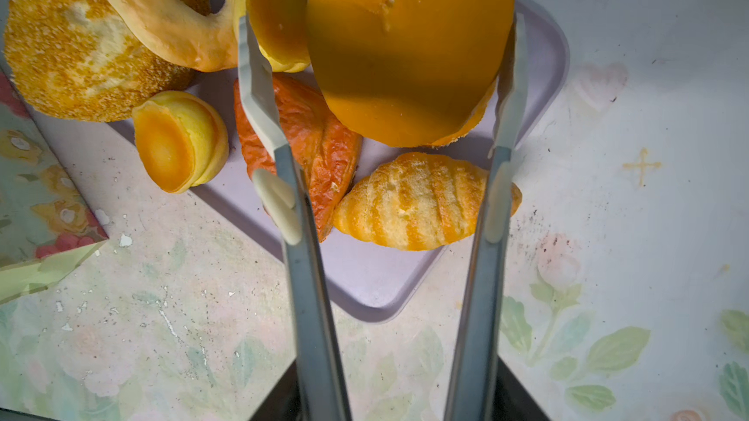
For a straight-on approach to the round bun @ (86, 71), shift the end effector 0.210 m to the left and 0.070 m up.
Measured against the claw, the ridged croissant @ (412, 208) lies right.
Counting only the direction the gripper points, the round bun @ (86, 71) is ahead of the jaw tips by 0.159 m.
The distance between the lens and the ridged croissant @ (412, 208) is 0.195 m.
